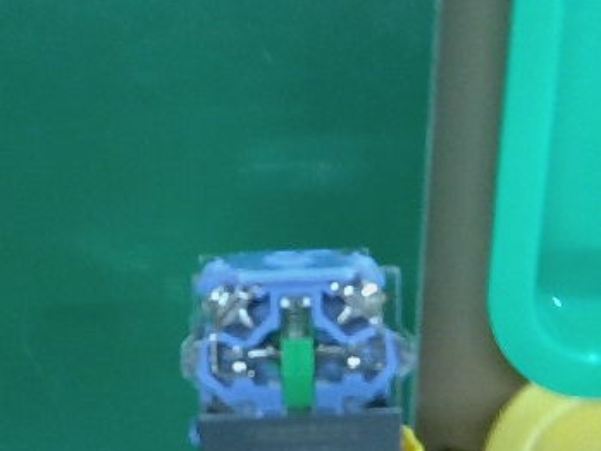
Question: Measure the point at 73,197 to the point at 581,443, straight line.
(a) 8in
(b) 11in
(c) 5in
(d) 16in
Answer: (a)

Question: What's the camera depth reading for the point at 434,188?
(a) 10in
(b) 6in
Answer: (a)

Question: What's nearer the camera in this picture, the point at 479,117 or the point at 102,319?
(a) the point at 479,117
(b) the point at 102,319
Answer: (b)

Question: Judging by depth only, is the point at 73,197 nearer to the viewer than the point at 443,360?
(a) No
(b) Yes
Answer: (b)

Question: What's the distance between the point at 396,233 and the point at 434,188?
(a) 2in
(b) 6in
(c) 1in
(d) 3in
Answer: (d)

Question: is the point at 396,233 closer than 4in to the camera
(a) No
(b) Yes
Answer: (a)

